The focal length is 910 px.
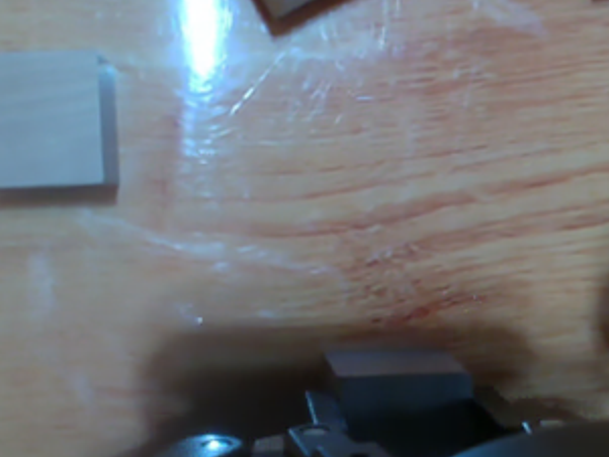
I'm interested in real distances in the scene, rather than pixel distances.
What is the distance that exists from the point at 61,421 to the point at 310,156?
9.0cm

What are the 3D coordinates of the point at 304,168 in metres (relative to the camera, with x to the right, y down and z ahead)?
(0.000, -0.015, 0.227)

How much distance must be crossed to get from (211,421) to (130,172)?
2.56 inches

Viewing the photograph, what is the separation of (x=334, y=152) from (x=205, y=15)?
47mm

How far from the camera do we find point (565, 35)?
0.760 ft

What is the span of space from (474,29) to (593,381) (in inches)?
3.67

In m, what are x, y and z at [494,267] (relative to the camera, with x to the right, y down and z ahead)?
(0.048, 0.010, 0.233)

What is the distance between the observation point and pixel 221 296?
22.7 cm

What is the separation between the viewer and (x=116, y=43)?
0.221 metres

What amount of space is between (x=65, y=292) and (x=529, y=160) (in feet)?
0.393

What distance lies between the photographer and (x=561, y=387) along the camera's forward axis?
237mm

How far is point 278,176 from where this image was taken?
227mm

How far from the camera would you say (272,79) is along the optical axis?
22.5cm

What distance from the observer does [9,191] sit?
0.220 metres

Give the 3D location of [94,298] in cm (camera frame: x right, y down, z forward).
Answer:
(-5.2, 1.7, 22.4)

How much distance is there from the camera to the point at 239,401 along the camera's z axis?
0.750 feet

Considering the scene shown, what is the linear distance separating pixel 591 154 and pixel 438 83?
4.3 centimetres

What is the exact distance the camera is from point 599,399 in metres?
0.238
